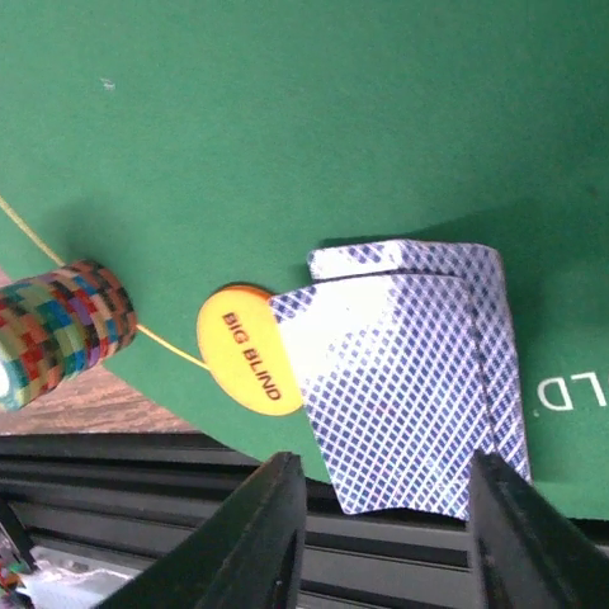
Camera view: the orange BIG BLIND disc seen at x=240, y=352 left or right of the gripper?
left

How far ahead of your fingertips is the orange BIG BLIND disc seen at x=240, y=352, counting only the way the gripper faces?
7.6 centimeters

